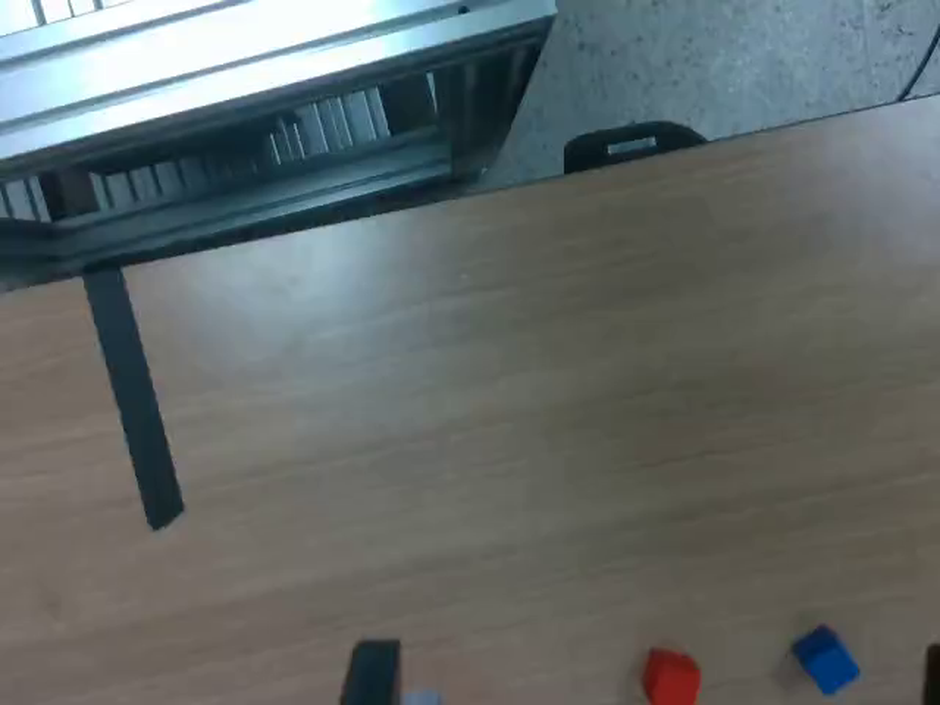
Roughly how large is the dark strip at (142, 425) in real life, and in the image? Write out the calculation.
Physical size ~ 15.6 cm
Opposite edges: (101, 271), (169, 524)
Size in the image = sqrt((169 - 101)**2 + (524 - 271)**2) = 262 px
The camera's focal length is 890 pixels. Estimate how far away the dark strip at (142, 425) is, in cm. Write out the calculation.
Depth = focal length * physical size / size in the image = 890 * 15.6 / 262 = 53.0 cm
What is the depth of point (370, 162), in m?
1.063
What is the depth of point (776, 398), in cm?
54.6
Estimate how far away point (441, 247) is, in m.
0.533
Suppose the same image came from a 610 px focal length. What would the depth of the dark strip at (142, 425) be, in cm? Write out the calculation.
Depth = focal length * physical size / size in the image = 610 * 15.6 / 262 = 36.3 cm
